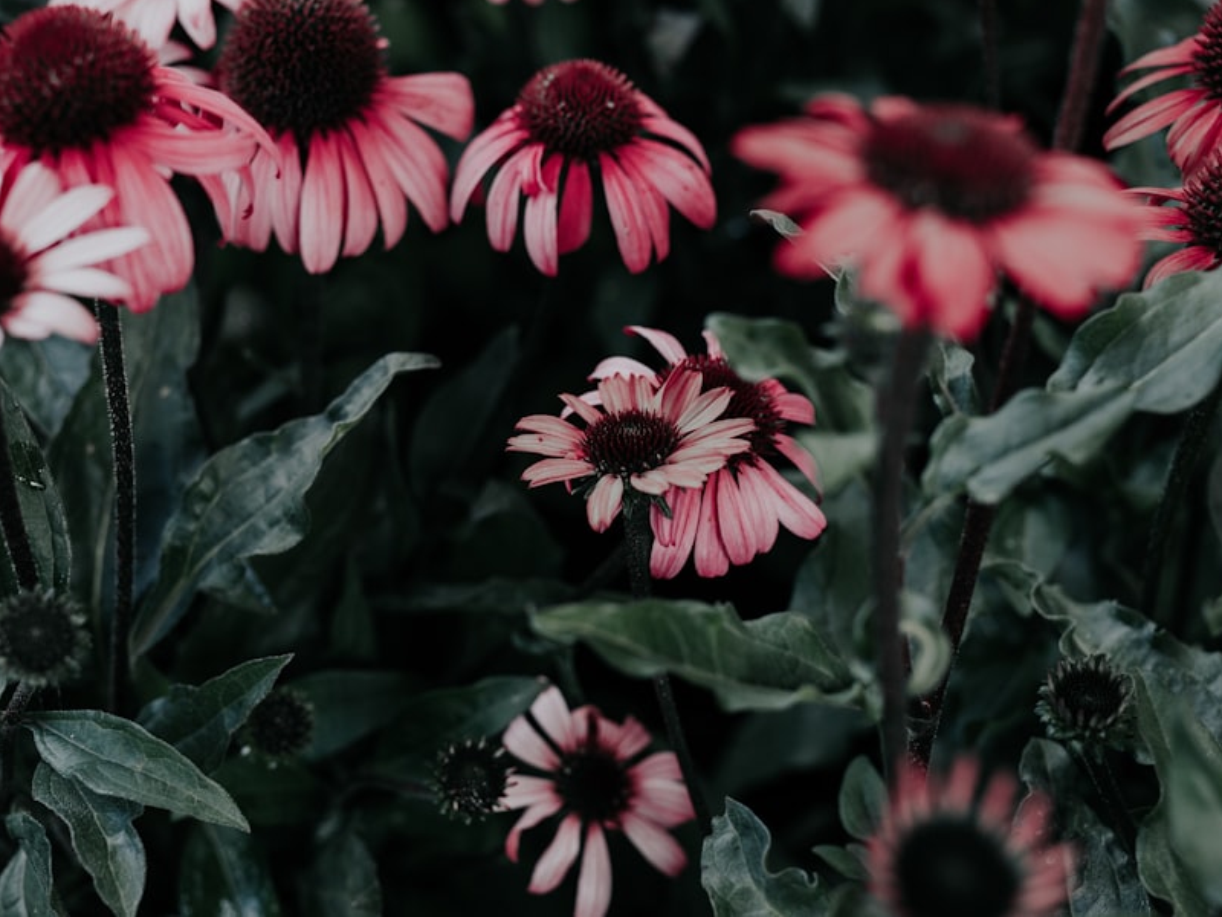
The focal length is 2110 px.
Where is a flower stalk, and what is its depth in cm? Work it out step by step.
Pixel: (662, 683)
Endpoints: (628, 494), (701, 833)
Span in the image = sqrt((701 - 628)**2 + (833 - 494)**2) = 347 px
Physical span ~ 8.6 cm
Distance = focal length * physical span / span in the image = 2110 * 8.6 / 347 = 52.3 cm
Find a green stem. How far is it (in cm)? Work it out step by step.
Pixel: (889, 537)
Endpoints: (889, 781), (898, 335)
Span in the image = sqrt((898 - 889)**2 + (781 - 335)**2) = 446 px
Physical span ~ 8.9 cm
Distance = focal length * physical span / span in the image = 2110 * 8.9 / 446 = 42.1 cm
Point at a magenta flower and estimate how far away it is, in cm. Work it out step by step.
Pixel: (941, 208)
Endpoints: (733, 153), (1137, 254)
Span in the image = sqrt((1137 - 733)**2 + (254 - 153)**2) = 416 px
Physical span ~ 7.9 cm
Distance = focal length * physical span / span in the image = 2110 * 7.9 / 416 = 40.1 cm
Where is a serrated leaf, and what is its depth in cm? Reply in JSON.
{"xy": [1123, 370], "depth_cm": 48.2}
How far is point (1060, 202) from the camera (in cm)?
40.6
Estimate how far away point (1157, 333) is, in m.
0.481
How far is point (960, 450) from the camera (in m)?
0.448
